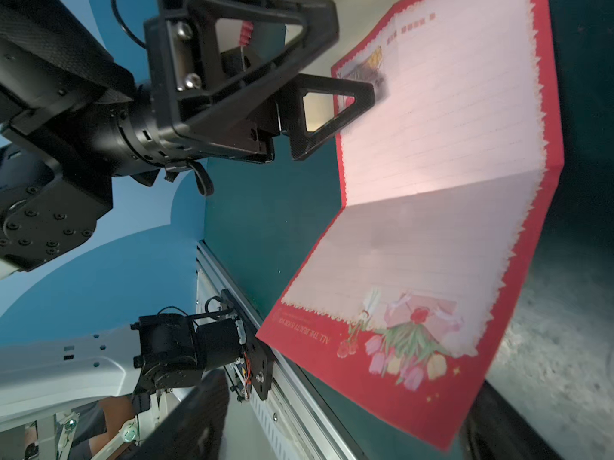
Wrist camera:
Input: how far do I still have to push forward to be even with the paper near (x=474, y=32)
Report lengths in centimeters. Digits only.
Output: 13.5
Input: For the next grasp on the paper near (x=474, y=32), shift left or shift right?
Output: right
